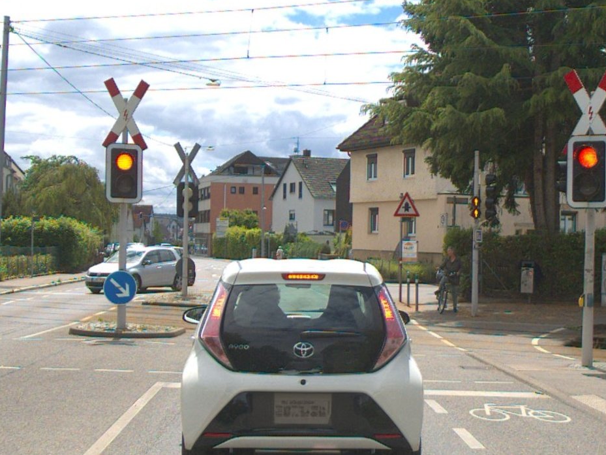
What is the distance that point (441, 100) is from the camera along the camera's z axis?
1113 inches

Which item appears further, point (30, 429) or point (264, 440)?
point (30, 429)

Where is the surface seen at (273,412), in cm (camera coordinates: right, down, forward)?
(-19, 111, 661)

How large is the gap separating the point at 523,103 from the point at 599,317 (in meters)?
5.92

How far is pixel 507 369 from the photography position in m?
14.8

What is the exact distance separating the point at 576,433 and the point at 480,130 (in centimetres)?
1811

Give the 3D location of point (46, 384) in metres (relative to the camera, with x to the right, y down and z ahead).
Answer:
(-2.90, 1.70, 11.93)

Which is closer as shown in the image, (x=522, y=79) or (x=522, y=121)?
(x=522, y=121)

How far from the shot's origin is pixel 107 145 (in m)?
19.0

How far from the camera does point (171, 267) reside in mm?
36635

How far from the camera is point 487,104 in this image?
28.5m

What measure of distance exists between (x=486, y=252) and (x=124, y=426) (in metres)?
22.5

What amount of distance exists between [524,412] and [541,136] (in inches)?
803

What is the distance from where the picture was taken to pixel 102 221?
7277 cm

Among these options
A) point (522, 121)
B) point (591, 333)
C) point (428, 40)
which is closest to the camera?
point (591, 333)

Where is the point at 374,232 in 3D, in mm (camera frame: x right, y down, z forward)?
(3944, 269, 58510)

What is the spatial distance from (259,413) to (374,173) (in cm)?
5183

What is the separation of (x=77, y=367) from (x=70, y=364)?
1.44 feet

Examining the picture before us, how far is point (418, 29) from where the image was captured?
101 ft

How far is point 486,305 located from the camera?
29.3 meters

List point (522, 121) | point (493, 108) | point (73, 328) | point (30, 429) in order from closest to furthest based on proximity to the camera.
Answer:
point (30, 429) → point (73, 328) → point (522, 121) → point (493, 108)

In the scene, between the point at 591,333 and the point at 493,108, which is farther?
the point at 493,108

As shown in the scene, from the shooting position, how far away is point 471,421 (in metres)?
9.94
